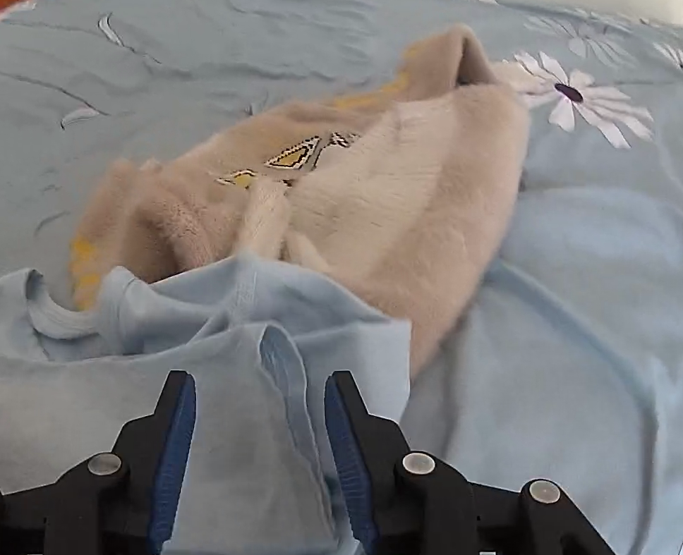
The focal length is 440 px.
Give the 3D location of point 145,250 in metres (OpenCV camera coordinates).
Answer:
(-0.097, -0.013, 0.201)

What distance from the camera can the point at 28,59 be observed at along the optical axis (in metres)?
0.514

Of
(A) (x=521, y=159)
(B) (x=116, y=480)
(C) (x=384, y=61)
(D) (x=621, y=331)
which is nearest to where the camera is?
(B) (x=116, y=480)

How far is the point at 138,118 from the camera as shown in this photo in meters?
0.532

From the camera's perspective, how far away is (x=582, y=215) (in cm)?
26.5

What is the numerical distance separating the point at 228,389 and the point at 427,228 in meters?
0.144

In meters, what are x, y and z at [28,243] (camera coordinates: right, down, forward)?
(-0.304, -0.033, 0.346)

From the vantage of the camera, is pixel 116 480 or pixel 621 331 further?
pixel 621 331

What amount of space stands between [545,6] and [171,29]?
75.6 cm

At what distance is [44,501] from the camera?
6.0 cm

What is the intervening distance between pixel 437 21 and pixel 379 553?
0.781 meters

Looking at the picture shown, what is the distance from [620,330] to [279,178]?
10.47 inches

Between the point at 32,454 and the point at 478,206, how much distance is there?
0.293 meters

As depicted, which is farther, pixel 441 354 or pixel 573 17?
pixel 573 17

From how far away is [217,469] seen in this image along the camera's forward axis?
0.153 meters

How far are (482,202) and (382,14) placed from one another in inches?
25.00

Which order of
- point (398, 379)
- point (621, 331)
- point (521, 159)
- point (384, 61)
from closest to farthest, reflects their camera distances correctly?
1. point (398, 379)
2. point (621, 331)
3. point (521, 159)
4. point (384, 61)

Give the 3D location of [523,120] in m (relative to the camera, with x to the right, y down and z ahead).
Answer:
(0.148, -0.119, 0.305)

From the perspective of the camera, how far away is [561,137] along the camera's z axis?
367 millimetres

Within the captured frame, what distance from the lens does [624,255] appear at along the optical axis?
0.231 m

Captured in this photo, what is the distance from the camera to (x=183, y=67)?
64.3 centimetres

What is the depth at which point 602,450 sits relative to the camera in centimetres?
16.0

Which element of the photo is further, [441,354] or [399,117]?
[399,117]
